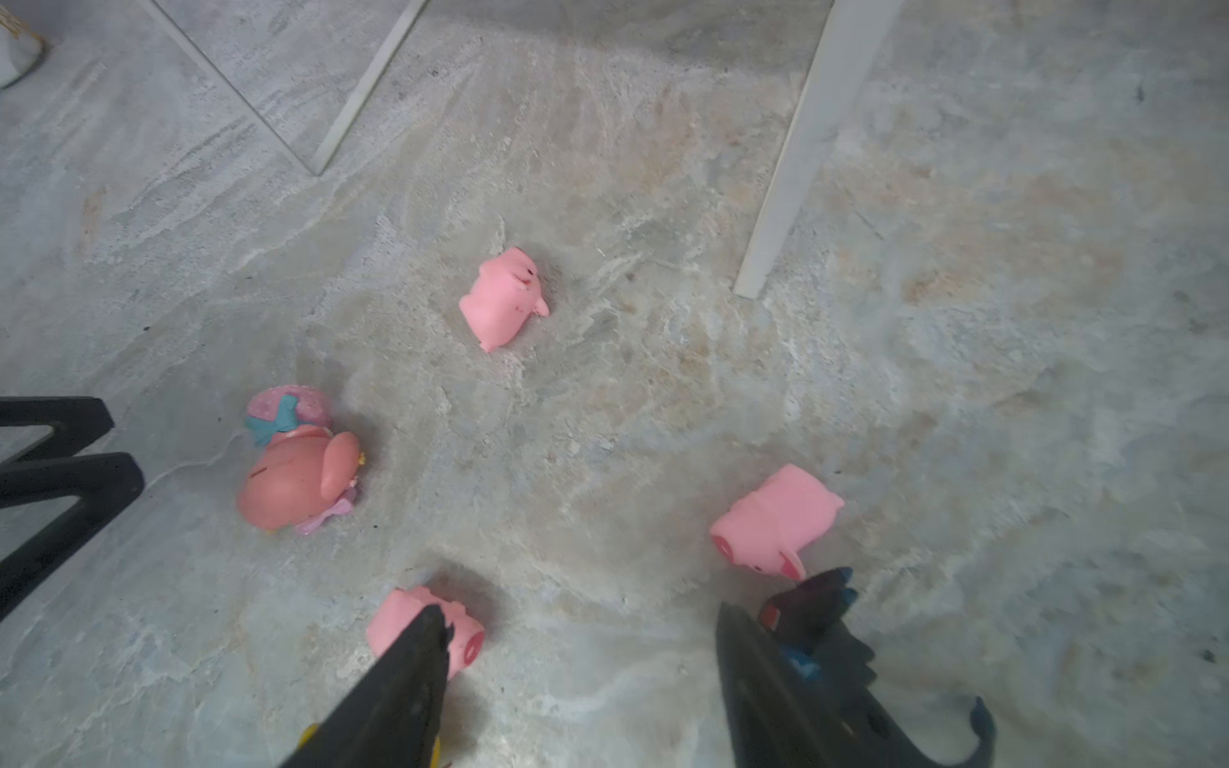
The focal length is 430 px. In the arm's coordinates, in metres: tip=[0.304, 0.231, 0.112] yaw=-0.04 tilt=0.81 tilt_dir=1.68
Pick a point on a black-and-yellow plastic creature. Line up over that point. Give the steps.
Black-and-yellow plastic creature: at (814, 609)
Where the gripper would land: (625, 588)
Offset right in the picture ≈ 0.066 m
Offset up in the picture ≈ -0.001 m
Picture right, in the arm's axes = (cos(yaw), sin(yaw)) = (cos(-0.04), sin(-0.04)) = (0.999, -0.040)
Picture up, in the arm's axes = (-sin(yaw), cos(yaw)) = (0.040, 0.999)
Move = offset right * picture right + offset up * picture up = 0.066 * (0.999, -0.040) + (-0.001) * (0.040, 0.999) = (0.066, -0.004) m
Goal = tip + move = (0.304, 0.231) + (0.066, -0.004) = (0.370, 0.227) m
Distance to move = sqrt(0.066^2 + (-0.004)^2) = 0.066 m
Lined up to begin with (within 0.02 m)? 0.066 >= 0.02, so no
